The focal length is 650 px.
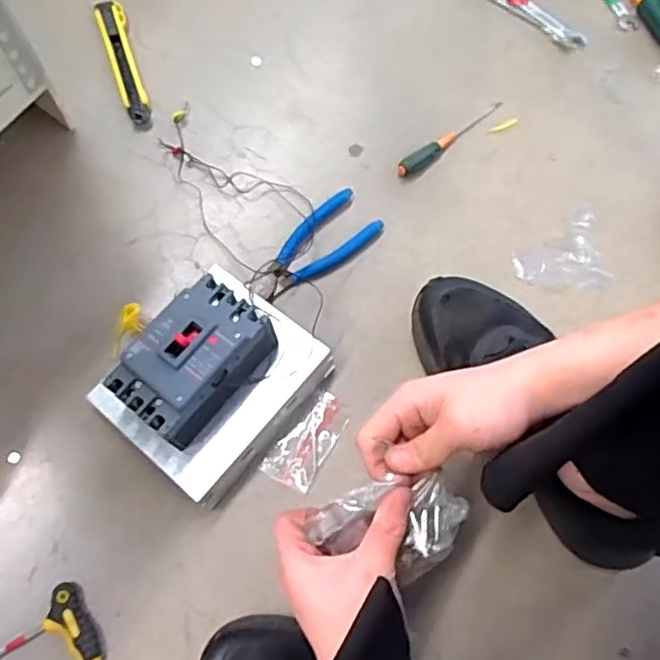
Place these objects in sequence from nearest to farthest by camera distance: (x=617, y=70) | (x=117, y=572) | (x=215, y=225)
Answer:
(x=117, y=572) < (x=215, y=225) < (x=617, y=70)

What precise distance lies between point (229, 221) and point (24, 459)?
0.983 ft

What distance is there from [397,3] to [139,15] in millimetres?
293

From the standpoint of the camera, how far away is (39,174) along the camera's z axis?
659mm

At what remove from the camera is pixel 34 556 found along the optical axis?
22.41 inches

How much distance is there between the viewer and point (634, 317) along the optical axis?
0.424 m

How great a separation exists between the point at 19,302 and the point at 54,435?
0.136 metres

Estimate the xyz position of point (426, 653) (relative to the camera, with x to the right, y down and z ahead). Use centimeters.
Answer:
(8.4, 28.2, 57.1)

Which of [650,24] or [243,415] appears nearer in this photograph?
[243,415]

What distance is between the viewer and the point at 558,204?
0.689 metres

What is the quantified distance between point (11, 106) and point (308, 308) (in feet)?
1.072

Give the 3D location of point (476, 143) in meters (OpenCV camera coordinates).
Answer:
(0.158, -0.201, 0.701)

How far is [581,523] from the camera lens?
0.547 m

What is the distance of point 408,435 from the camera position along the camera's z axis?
46.9 cm

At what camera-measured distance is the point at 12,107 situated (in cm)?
58.0

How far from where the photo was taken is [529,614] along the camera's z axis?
0.591m

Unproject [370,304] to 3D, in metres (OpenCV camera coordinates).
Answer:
(0.040, -0.026, 0.654)

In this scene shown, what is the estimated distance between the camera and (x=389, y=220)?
2.200 feet

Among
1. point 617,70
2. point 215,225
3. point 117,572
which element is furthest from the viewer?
point 617,70

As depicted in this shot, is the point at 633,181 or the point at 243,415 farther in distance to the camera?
the point at 633,181

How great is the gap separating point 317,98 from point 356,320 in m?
0.255

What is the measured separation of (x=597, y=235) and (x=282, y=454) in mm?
396

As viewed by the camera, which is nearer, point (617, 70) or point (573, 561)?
point (573, 561)
